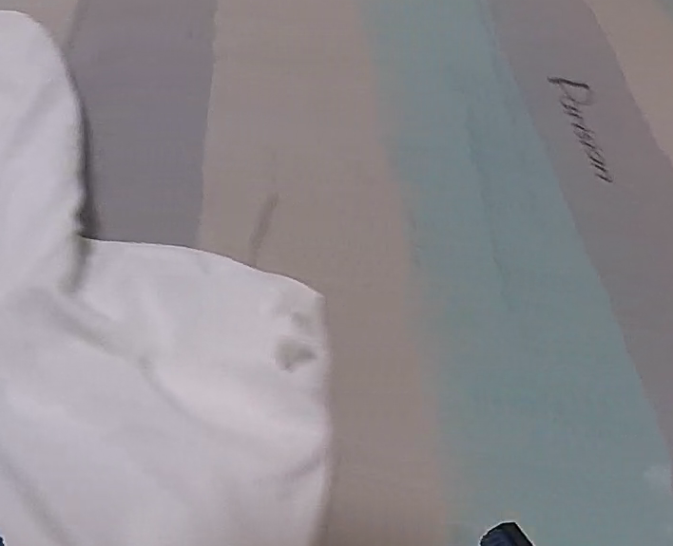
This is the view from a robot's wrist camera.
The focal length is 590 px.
the spot at (x=505, y=55) depth estimate = 55 cm
depth to the spot at (x=43, y=112) = 39 cm
distance camera to the spot at (x=48, y=3) = 55 cm
the spot at (x=490, y=173) distance from viewpoint = 44 cm
distance from the spot at (x=18, y=357) to the spot at (x=79, y=82) = 29 cm
greater camera distance (the spot at (x=79, y=82), the spot at (x=411, y=375)) = the spot at (x=79, y=82)
